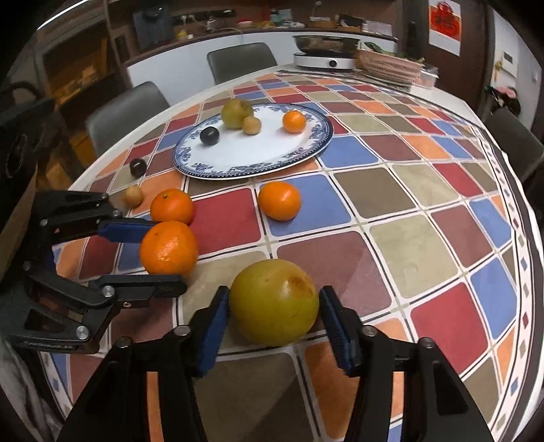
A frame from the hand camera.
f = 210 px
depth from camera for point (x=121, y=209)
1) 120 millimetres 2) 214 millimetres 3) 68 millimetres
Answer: 2)
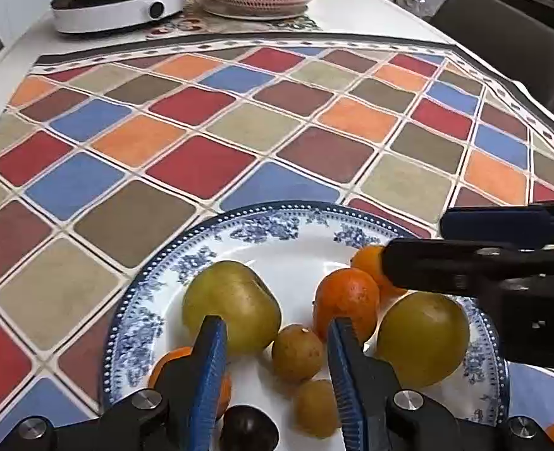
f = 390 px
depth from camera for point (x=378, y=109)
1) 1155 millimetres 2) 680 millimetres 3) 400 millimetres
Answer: 3)
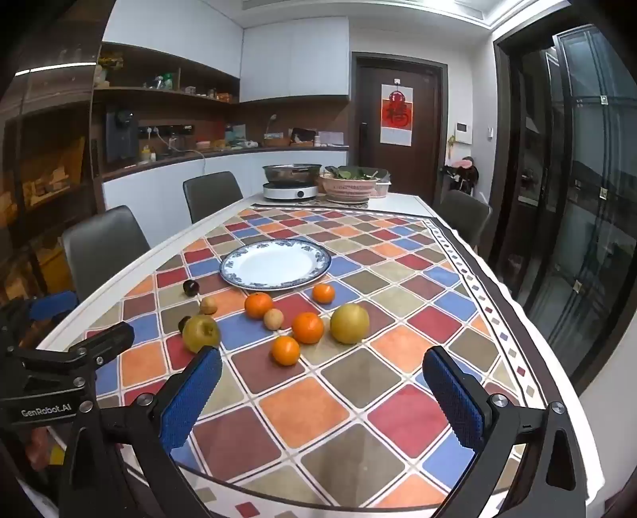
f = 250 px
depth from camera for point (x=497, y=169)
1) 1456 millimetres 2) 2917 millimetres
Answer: 1)
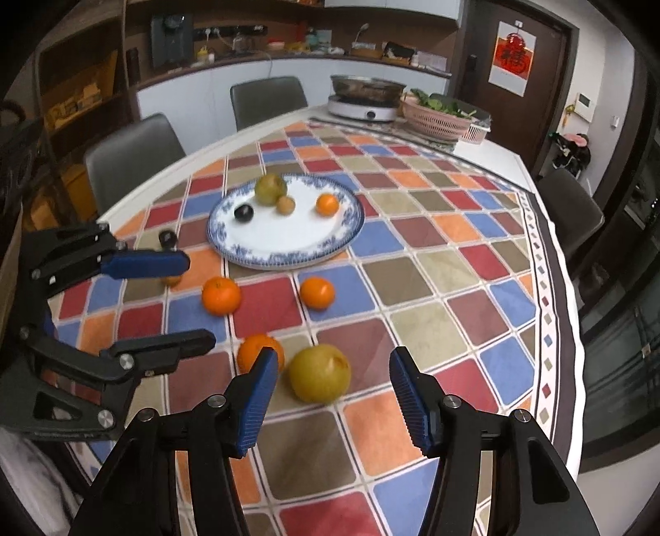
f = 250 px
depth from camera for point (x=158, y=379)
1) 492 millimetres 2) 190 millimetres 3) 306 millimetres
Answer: 2)
